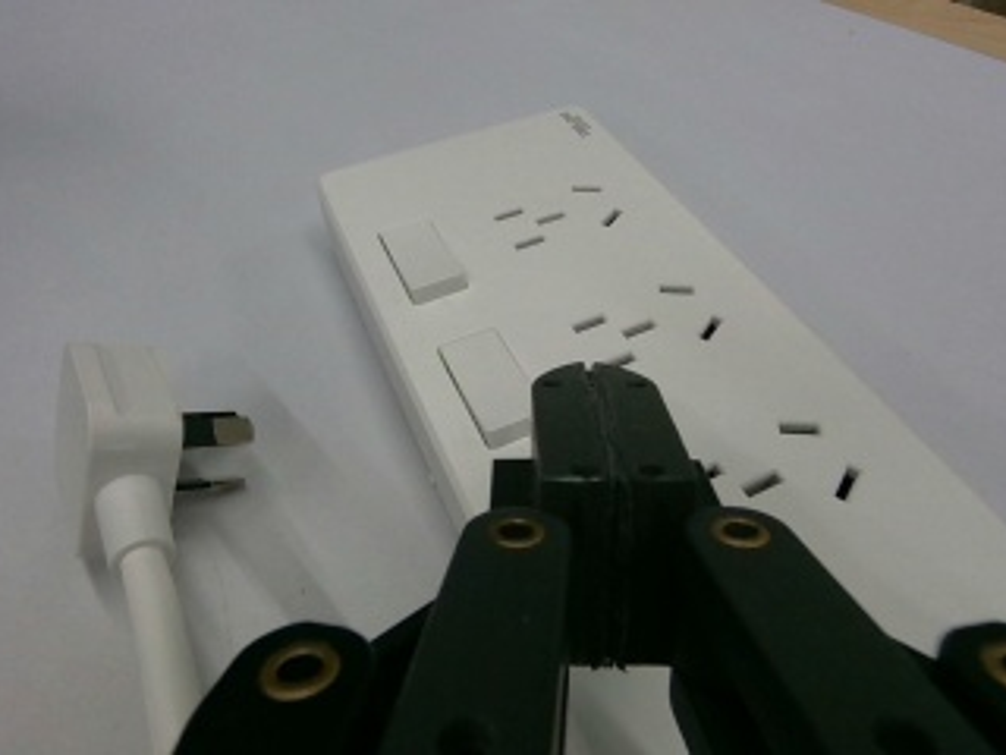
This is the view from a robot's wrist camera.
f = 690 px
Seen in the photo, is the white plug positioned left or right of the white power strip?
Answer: Left
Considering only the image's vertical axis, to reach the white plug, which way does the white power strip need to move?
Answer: Down
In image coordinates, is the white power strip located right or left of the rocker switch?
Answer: Right
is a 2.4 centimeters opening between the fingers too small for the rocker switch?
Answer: No
